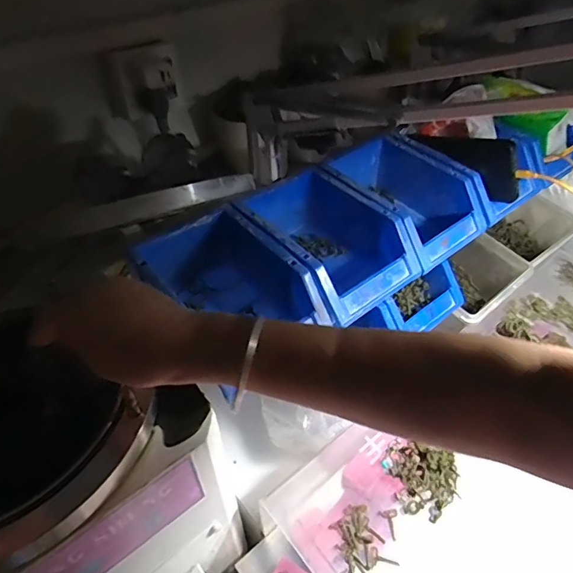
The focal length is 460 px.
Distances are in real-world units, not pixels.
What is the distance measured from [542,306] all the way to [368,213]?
0.331m

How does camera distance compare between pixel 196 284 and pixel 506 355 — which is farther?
pixel 196 284

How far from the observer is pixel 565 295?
2.271ft

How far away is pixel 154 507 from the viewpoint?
0.389 m

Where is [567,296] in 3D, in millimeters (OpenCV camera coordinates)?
(423, 15, 690)

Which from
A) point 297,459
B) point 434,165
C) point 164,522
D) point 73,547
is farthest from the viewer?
point 297,459

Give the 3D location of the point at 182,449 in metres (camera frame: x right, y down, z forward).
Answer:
(-0.083, 0.131, 0.384)

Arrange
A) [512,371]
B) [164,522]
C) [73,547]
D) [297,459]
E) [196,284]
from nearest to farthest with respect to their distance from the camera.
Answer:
[512,371] → [73,547] → [164,522] → [196,284] → [297,459]

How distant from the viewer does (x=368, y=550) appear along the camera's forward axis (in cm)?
46.0

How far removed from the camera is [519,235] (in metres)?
0.886

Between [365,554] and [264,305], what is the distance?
262 mm

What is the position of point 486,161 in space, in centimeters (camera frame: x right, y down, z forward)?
(24.0, -15.0, 54.6)

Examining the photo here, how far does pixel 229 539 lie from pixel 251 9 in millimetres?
752

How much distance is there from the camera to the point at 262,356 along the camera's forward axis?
0.950 ft

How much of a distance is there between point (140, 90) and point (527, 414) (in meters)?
0.566

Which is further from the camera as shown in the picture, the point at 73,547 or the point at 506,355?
the point at 73,547

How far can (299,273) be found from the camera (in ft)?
1.425

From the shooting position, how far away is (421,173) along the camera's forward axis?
585mm

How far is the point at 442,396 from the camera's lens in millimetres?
276

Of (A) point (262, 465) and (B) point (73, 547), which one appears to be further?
(A) point (262, 465)

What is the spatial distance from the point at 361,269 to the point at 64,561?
37.3 centimetres

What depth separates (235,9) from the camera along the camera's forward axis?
0.740 m

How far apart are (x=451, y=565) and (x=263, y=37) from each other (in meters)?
0.796
